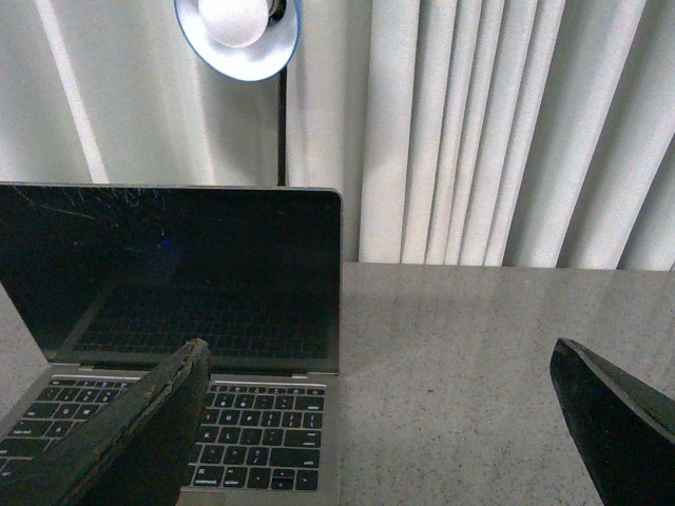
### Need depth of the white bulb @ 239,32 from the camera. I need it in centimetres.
36.4cm

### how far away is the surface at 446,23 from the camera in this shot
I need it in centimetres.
44.4cm

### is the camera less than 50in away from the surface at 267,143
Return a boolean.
true

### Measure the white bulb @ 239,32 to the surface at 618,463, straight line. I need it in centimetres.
39.5cm

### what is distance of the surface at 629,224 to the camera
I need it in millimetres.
587mm

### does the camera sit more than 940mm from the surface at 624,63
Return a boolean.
false

